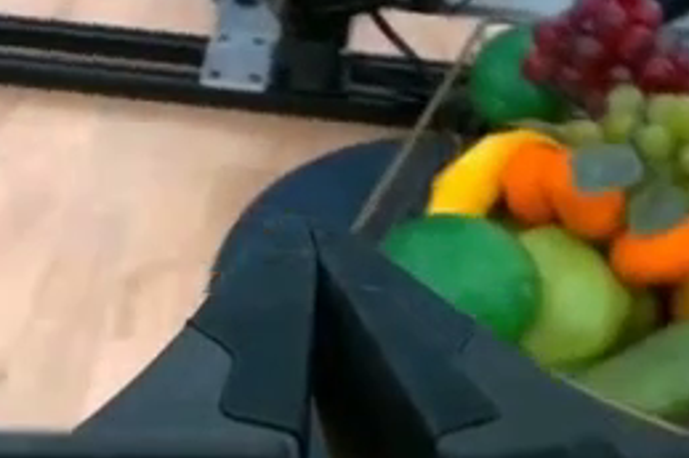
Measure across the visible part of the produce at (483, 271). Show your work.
Physical size: about 6.5 cm
Opposite edges: (413, 220), (538, 311)
Size in the image = sqrt((538 - 413)^2 + (311 - 220)^2) = 155 px
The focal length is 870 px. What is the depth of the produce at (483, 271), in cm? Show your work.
Depth = focal length * physical size / size in the image = 870 * 6.5 / 155 = 36.5 cm
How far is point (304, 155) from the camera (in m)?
0.635
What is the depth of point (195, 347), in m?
0.072
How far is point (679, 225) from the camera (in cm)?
38.5
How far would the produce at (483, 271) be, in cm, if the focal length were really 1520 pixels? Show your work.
Depth = focal length * physical size / size in the image = 1520 * 6.5 / 155 = 63.7 cm
